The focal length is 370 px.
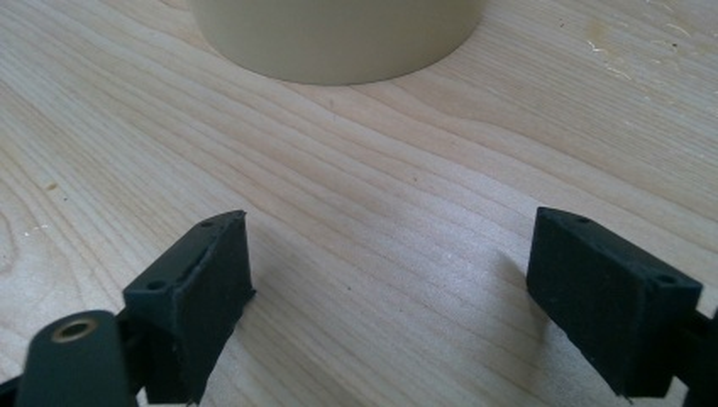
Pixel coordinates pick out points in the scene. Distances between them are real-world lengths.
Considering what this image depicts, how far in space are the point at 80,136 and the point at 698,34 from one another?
0.803ft

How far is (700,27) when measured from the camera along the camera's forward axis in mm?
155

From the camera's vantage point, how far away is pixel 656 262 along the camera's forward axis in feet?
0.209

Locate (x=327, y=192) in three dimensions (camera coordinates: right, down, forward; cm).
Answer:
(-0.9, -0.4, 11.6)

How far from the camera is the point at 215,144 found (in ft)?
0.409

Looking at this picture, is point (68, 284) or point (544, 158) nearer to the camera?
point (68, 284)

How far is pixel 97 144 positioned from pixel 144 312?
96 millimetres

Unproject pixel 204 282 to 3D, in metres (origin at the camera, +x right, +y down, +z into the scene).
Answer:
(-0.027, 0.014, 0.065)

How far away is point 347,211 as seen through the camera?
0.112m

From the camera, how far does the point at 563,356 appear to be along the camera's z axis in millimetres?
92

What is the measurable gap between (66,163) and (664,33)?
23.5cm

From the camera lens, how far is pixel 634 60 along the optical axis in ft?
0.477

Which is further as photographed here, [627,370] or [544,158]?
[544,158]

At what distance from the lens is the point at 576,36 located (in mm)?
152

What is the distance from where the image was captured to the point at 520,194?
0.379 feet

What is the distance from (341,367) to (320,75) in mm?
98

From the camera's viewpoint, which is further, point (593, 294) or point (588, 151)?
point (588, 151)

